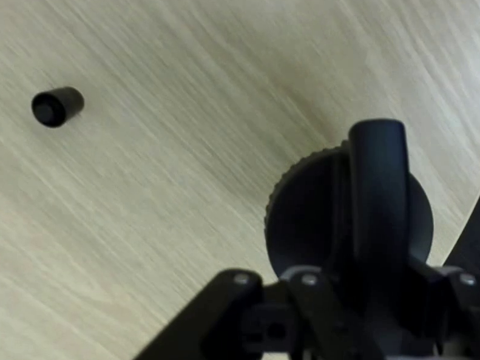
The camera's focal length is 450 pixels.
How much is the width of the small black cap? No need to be exact.
2 cm
What's the end-to-end length of the small black cap? No need to be exact.
3 cm
Quick one: depth of the small black cap?
(A) 23 cm
(B) 99 cm
(C) 11 cm
(D) 47 cm
A
